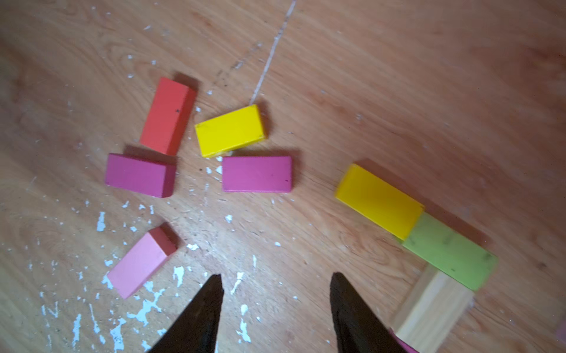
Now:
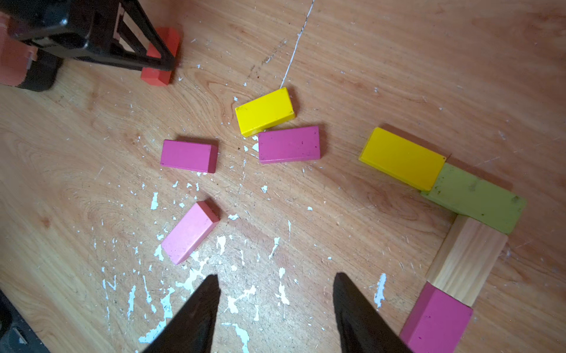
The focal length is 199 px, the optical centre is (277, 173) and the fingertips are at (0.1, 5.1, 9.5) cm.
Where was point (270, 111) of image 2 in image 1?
[237, 133]
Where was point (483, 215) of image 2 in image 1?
[453, 270]
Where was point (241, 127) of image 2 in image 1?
[203, 149]
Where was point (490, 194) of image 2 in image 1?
[462, 250]
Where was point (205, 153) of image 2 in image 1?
[158, 175]
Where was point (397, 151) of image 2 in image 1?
[375, 194]
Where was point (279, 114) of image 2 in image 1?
[247, 137]
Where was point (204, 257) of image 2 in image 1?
[159, 288]
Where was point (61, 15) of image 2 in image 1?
out of view
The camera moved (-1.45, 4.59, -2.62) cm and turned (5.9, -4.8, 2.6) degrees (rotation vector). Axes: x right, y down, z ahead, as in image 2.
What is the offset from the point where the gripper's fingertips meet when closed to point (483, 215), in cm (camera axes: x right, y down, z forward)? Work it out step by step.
Same point in image 1: (453, 270)
Lens distortion: small
Corrected for the turn = (453, 270) rotated by (-5.9, 4.8, -2.6) degrees = (503, 297)
Parallax in y = 297 − 215 = 82 px
Pixels from centre = 297 − 173 = 124 px
Depth = (focal length × move down − pixels from centre × move ahead) ÷ parallax = (199 × 4.59 − 124 × (-2.62)) ÷ 82 = (913.41 − (-324.88)) ÷ 82 = 1238.29 ÷ 82 = 15.1 cm
Right of the camera ≈ 15.7 cm
Down from the camera ≈ 3.0 cm
Offset = (right, down, depth) − fingertips = (15.7, 3.0, 15.1) − (0.1, 5.1, 9.5) = (15.6, -2.1, 5.6) cm
Between the fingers? no
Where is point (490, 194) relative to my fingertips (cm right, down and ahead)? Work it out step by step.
Same point in image 1: (462, 250)
Lens distortion: small
Corrected for the turn = (462, 250) rotated by (-5.9, 4.8, -2.6) degrees = (511, 273)
Parallax in y = 273 − 194 = 79 px
Pixels from centre = 273 − 173 = 100 px
Depth = (focal length × move down − pixels from centre × move ahead) ÷ parallax = (199 × 4.59 − 100 × (-2.62)) ÷ 79 = (913.41 − (-262)) ÷ 79 = 1175.41 ÷ 79 = 14.9 cm
Right of the camera = (x − centre x) × depth ÷ focal length = (490 − 277) × 14.9 ÷ 199 = 15.9 cm
Down from the camera = (y − centre y) × depth ÷ focal length = (194 − 173) × 14.9 ÷ 199 = 1.6 cm
Offset = (right, down, depth) − fingertips = (15.9, 1.6, 14.9) − (0.1, 5.1, 9.5) = (15.8, -3.5, 5.4) cm
Between the fingers? no
